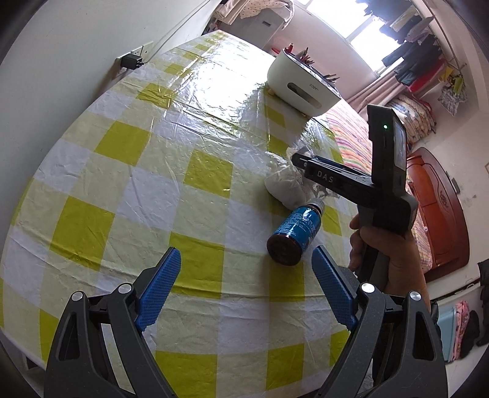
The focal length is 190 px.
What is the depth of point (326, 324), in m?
0.206
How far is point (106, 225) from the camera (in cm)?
13.5
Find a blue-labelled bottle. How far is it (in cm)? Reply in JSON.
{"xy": [296, 234], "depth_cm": 19.1}
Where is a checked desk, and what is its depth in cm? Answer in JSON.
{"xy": [128, 171], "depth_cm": 16.8}
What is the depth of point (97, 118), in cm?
16.7
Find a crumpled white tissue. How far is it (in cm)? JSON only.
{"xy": [284, 187], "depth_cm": 24.3}
